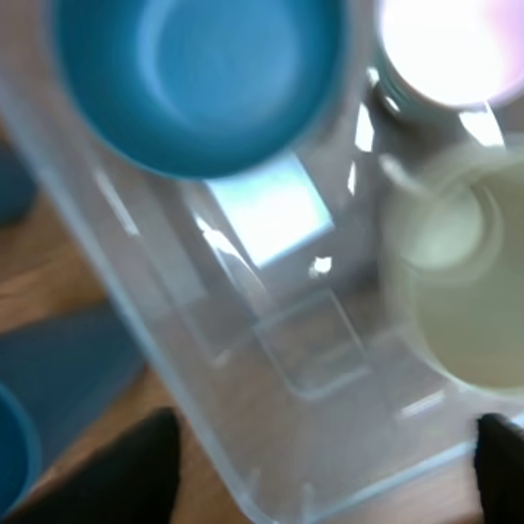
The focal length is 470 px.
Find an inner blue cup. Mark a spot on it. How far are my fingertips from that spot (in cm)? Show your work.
Where the fingertips would meet: at (327, 430), depth ~ 9.5 cm
Inner blue cup: at (203, 79), depth ~ 32.1 cm
Forward = object depth - fingertip depth = 32.1 - 9.5 = 22.6 cm
Right of the fingertips ~ -8.7 cm
Down from the fingertips ~ -15.9 cm
Distance = sqrt(forward**2 + right**2 + down**2) = sqrt(22.6**2 + (-8.7)**2 + (-15.9)**2) = 29.0 cm
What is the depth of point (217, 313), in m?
0.383
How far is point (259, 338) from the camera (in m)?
0.385
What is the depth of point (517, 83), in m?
0.210
